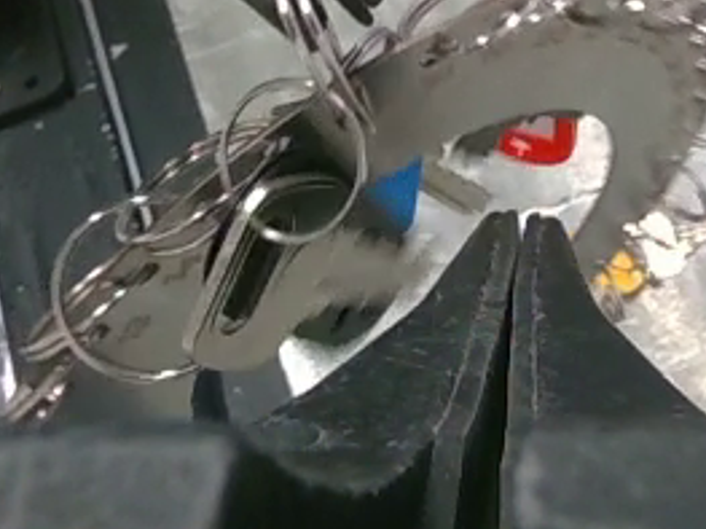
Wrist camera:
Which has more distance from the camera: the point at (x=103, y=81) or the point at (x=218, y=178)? point at (x=103, y=81)
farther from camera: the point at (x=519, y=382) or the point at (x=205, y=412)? point at (x=205, y=412)
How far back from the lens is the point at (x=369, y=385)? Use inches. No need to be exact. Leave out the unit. 4
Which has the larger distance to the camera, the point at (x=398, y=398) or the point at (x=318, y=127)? point at (x=318, y=127)
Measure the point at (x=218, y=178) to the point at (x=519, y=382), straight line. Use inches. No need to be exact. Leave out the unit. 2
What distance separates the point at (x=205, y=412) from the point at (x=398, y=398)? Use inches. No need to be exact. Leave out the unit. 14
